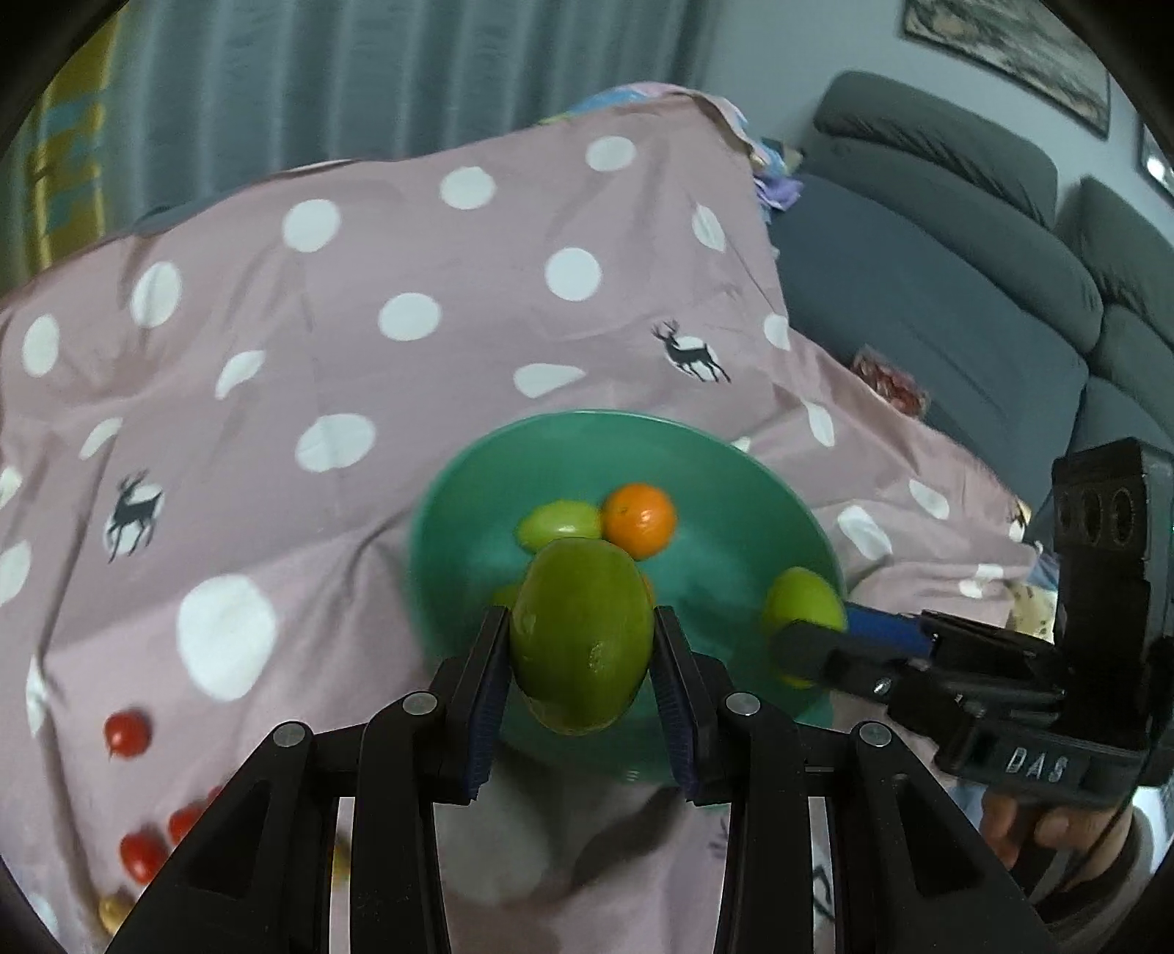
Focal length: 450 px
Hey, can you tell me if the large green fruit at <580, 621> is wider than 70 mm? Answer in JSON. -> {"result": false}
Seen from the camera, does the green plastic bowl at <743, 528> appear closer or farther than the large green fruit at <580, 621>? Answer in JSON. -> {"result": "farther"}
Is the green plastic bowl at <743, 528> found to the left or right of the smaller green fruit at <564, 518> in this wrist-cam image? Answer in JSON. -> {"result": "right"}
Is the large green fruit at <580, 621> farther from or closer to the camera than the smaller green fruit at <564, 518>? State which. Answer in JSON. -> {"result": "closer"}
